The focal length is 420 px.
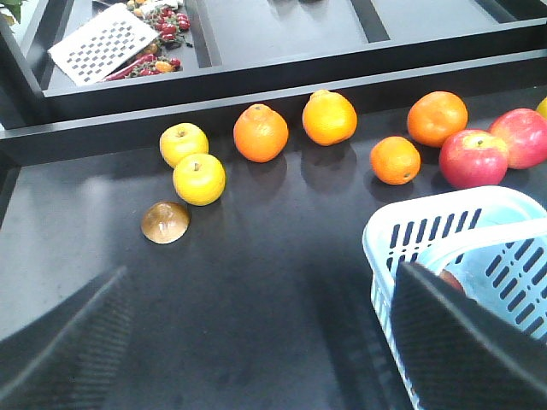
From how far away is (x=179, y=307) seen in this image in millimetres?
561

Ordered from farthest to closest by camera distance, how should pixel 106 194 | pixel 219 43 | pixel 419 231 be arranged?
1. pixel 219 43
2. pixel 106 194
3. pixel 419 231

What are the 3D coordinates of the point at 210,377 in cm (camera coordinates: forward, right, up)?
(49.9, -6.2, -22.2)

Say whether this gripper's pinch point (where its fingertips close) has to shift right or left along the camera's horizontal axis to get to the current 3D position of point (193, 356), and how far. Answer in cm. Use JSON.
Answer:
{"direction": "left", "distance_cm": 8.6}

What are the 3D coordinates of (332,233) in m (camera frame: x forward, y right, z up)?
(0.626, 0.101, -0.068)

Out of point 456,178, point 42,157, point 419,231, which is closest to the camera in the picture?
point 419,231

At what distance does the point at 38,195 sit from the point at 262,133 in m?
0.390

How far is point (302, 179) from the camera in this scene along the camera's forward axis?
2.301 ft

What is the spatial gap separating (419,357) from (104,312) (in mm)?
72

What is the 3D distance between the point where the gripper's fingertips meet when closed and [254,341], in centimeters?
43.4

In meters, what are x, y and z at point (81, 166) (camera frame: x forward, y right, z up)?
(0.750, -0.322, 0.037)

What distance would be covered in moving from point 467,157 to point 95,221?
1.864 ft

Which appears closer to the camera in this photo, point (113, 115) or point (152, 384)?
point (152, 384)

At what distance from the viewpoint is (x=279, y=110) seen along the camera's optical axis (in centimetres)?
76.3

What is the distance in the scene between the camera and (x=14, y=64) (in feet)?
2.269

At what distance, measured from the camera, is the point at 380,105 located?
0.794 m

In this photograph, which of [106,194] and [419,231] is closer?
[419,231]

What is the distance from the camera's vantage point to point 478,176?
60.8 centimetres

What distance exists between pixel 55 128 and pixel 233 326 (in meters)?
0.457

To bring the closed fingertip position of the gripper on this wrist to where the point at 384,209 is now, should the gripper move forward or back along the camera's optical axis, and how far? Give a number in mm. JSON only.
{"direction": "forward", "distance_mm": 341}

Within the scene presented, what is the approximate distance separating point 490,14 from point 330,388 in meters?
0.943

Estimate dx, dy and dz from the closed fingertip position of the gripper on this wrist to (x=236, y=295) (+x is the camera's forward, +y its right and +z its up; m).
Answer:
(0.446, -0.037, -0.115)

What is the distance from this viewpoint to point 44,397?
0.220 ft

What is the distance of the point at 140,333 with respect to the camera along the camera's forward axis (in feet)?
1.674

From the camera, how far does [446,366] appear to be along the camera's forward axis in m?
0.082

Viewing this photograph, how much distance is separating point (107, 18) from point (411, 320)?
1087 mm

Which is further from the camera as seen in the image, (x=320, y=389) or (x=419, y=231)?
(x=419, y=231)
